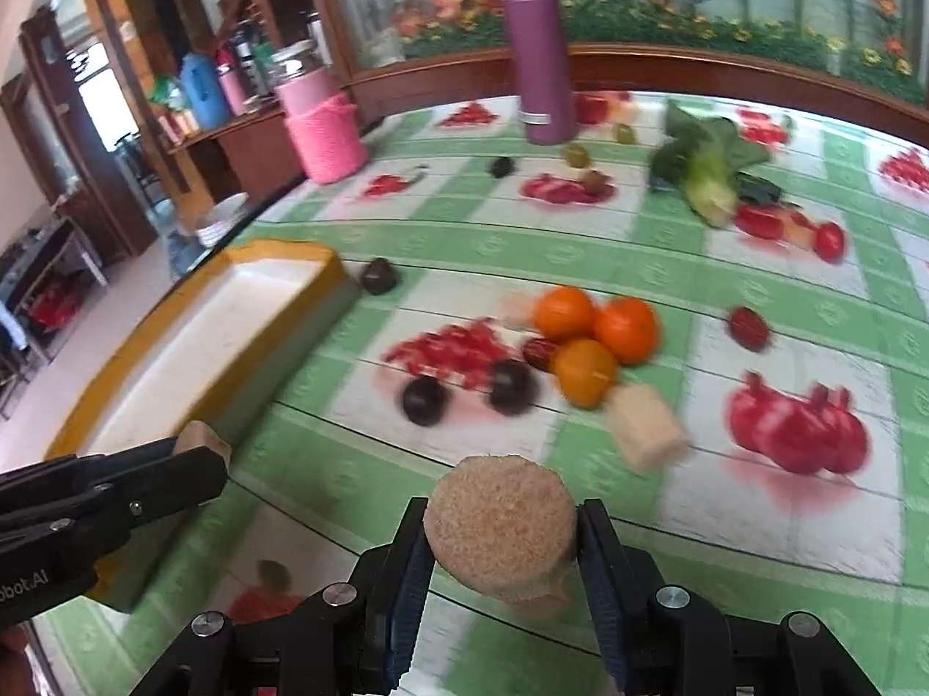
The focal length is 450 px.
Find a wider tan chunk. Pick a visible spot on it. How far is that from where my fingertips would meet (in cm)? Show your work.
Where the fingertips would meet: pixel (504, 517), depth ≈ 12.9 cm
Wider tan chunk: pixel (501, 517), depth ≈ 10.3 cm
Ahead = object depth − fingertip depth = 10.3 − 12.9 = -2.6 cm
Right of the fingertips ≈ -0.1 cm
Down from the fingertips ≈ -0.7 cm
Distance = √(ahead² + right² + down²) = √((-2.6)² + (-0.1)² + (-0.7)²) = 2.7 cm
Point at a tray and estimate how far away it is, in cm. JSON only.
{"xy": [285, 250], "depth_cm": 31.7}
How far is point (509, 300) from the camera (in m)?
0.265
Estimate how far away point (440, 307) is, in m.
0.293
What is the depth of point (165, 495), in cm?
11.5
